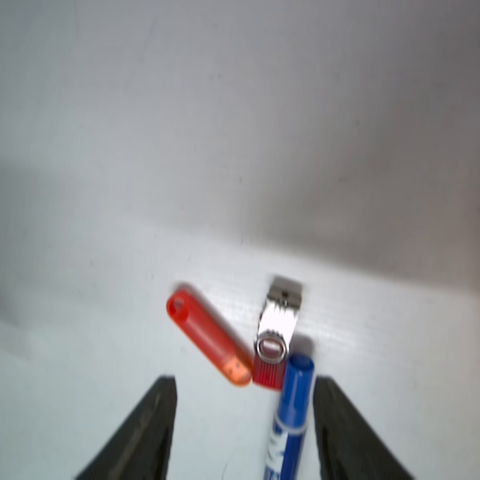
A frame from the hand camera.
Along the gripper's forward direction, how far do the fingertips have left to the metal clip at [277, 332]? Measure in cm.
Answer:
4.4 cm
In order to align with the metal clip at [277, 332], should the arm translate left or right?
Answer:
right
